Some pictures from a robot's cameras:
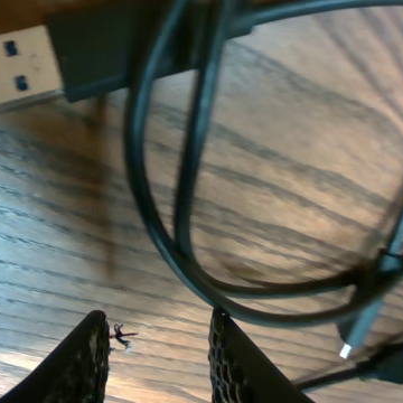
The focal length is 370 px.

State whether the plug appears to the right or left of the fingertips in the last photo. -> Left
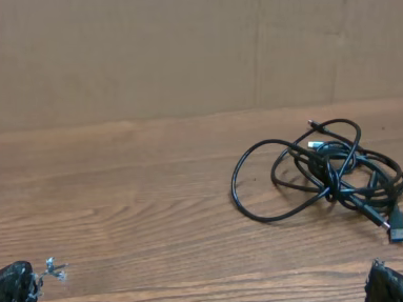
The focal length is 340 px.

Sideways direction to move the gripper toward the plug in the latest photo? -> Right
